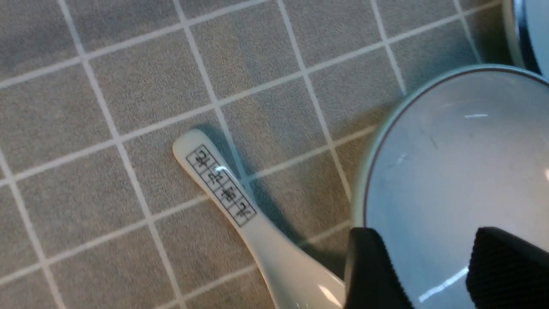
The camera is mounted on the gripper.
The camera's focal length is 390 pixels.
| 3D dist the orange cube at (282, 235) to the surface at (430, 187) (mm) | Orange cube not visible |
